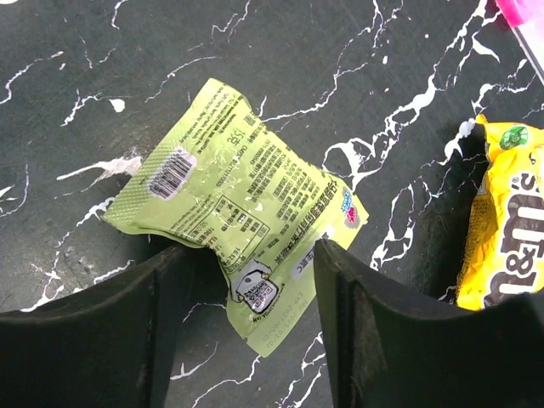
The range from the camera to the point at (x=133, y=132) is 5.6 inches.
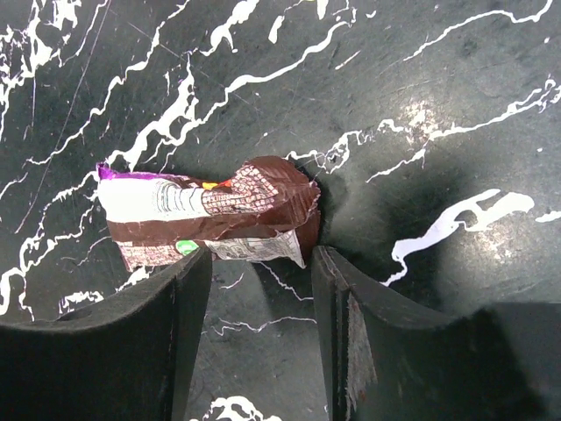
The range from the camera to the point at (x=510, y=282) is 4.9 inches.
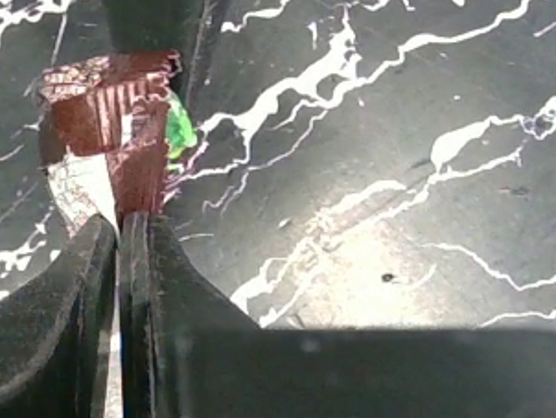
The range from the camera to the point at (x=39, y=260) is 11.5 inches.
